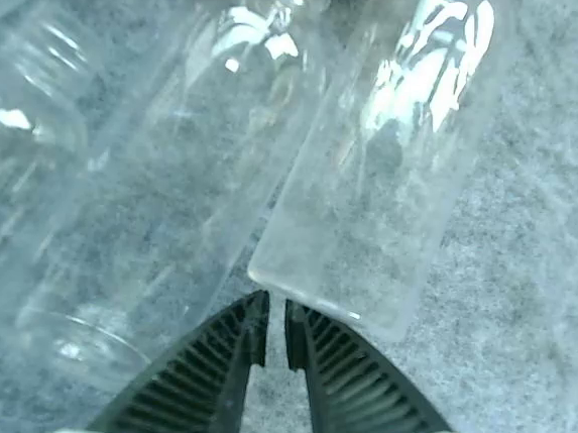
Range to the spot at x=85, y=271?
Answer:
12.4 cm
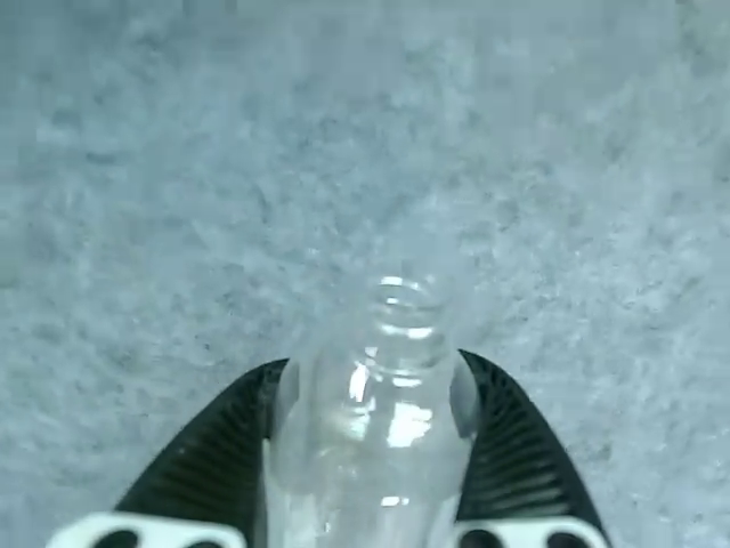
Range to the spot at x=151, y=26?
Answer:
12.8 cm
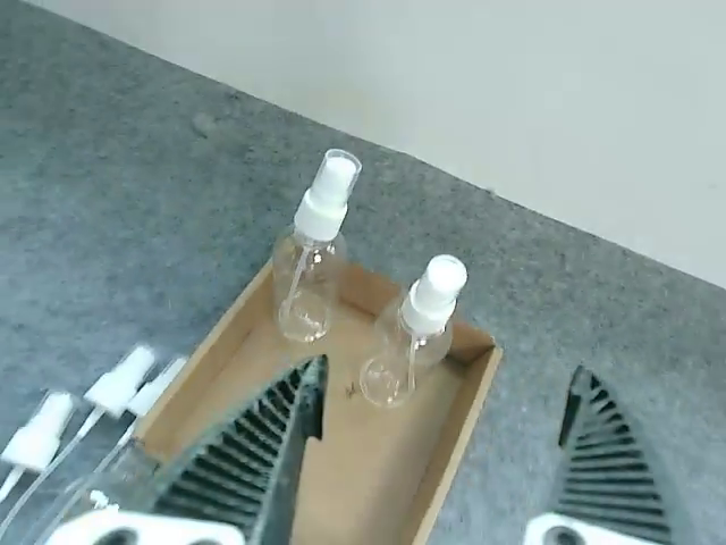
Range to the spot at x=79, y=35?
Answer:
44.6 cm
